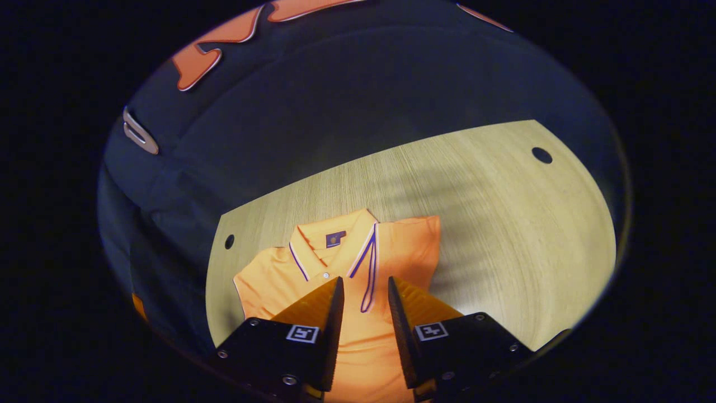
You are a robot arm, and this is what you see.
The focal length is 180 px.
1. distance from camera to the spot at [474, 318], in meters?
Depth: 0.060 m.
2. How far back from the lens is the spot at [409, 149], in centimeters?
Depth: 36.0 cm.
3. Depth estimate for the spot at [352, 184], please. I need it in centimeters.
Depth: 35.7 cm.
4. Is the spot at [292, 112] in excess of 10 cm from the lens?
yes
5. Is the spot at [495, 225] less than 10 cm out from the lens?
no
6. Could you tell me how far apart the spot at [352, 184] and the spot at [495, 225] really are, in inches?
It comes to 10.8 in.
